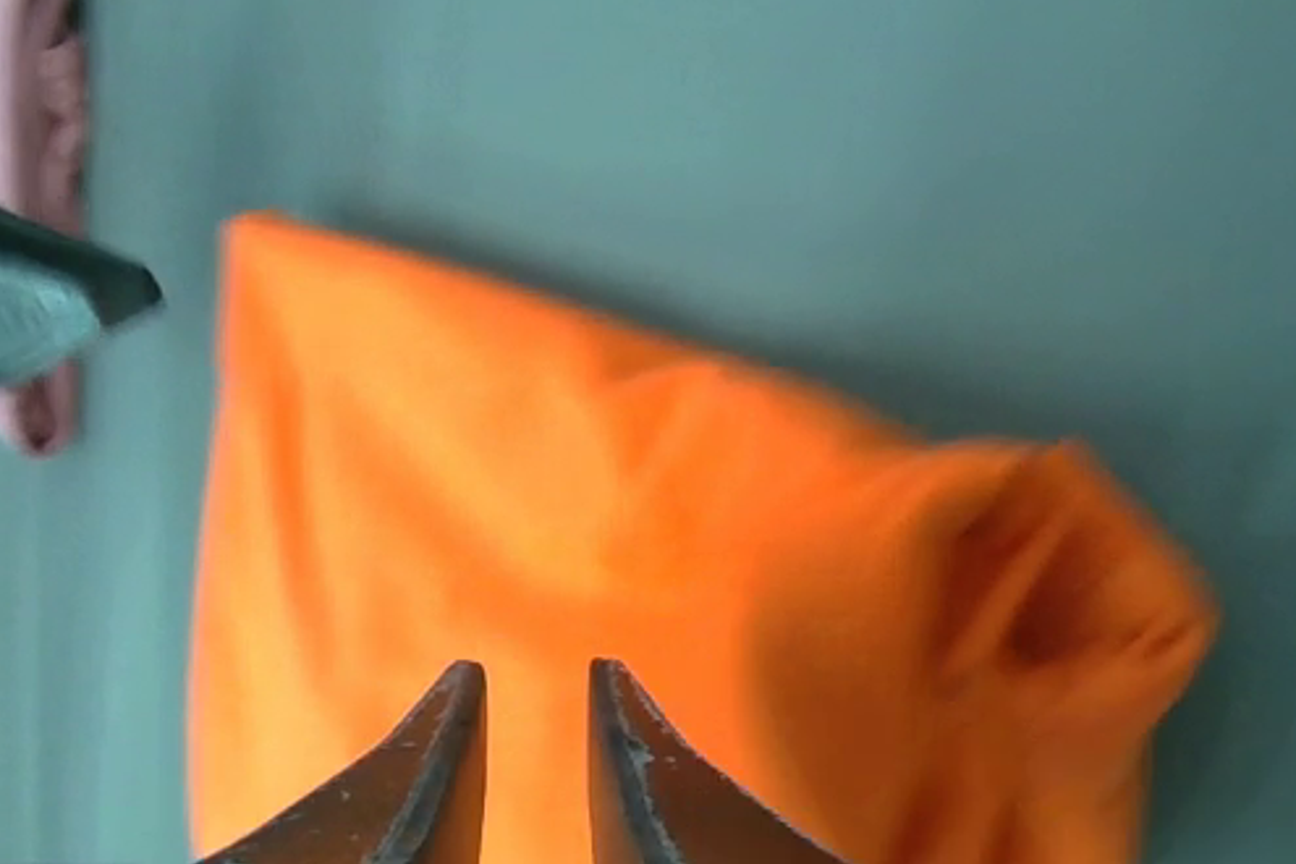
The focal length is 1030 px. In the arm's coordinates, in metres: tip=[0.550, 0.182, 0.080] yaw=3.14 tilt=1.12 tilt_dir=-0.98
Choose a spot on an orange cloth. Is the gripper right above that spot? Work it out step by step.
Orange cloth: pixel (930, 645)
Spot straight below the gripper: (750, 652)
Error right in the picture ≈ 0.049 m
Error up in the picture ≈ 0.008 m
Picture right, in the arm's axes = (cos(yaw), sin(yaw)) = (cos(3.14), sin(3.14)) = (-1.000, 0.002)
Picture up, in the arm's axes = (-sin(yaw), cos(yaw)) = (-0.002, -1.000)
Move = error right * picture right + error up * picture up = 0.049 * (-1.000, 0.002) + 0.008 * (-0.002, -1.000) = (-0.049, -0.008) m
New position = tip + move = (0.550, 0.182) + (-0.049, -0.008) = (0.501, 0.174) m
Length of the move = sqrt((-0.049)^2 + (-0.008)^2) = 0.050 m
Lined up (within 0.02 m)? 0.050 >= 0.02, so no
